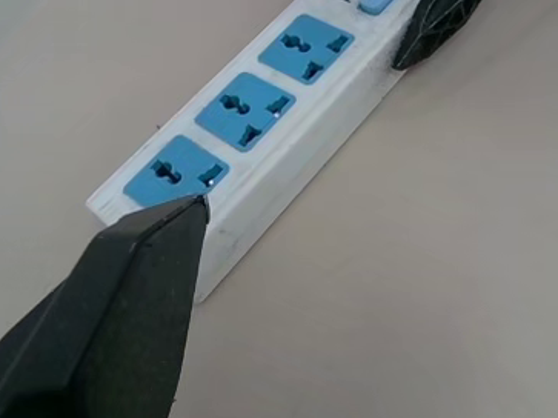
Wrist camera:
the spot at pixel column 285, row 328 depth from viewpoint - 238mm
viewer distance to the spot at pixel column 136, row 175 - 249mm
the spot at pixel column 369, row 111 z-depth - 274mm
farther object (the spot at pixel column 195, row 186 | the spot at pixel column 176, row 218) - the spot at pixel column 195, row 186
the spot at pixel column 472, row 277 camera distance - 227mm
